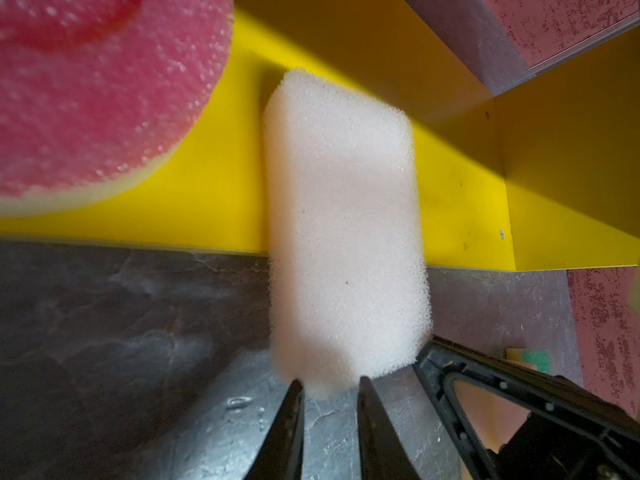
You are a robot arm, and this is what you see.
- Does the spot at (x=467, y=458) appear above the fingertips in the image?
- No.
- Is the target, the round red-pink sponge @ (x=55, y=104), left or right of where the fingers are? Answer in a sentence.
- From the hand's current position, the round red-pink sponge @ (x=55, y=104) is to the left.
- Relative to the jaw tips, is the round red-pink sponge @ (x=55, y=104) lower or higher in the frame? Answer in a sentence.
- In the frame, the round red-pink sponge @ (x=55, y=104) appears higher than the jaw tips.
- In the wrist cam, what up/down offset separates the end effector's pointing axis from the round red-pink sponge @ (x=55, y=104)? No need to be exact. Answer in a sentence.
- To bring the jaws onto the round red-pink sponge @ (x=55, y=104) vertically in the wrist view, the gripper should travel 9 cm up.
